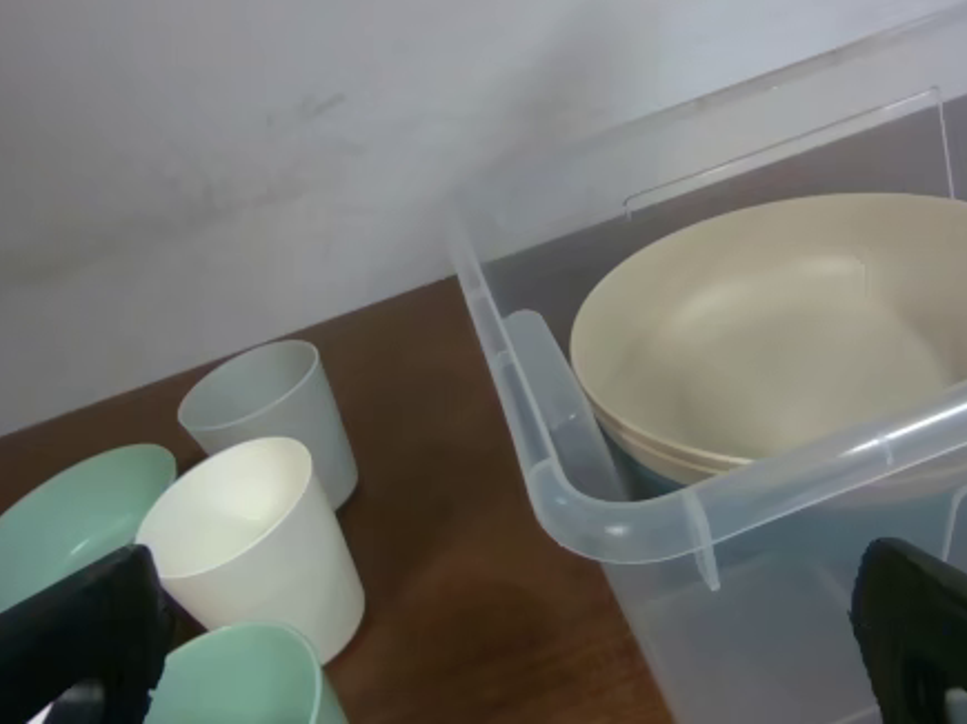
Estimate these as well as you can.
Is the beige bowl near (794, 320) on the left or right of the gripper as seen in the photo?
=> Easy: right.
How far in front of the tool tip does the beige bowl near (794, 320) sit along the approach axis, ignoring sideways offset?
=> 26.6 centimeters in the pointing direction.
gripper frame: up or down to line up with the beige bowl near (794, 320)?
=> It's down.
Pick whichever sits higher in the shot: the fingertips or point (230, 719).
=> In the shot, the fingertips appear higher than point (230, 719).
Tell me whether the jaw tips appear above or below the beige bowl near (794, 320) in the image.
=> In the image, the jaw tips are below the beige bowl near (794, 320).
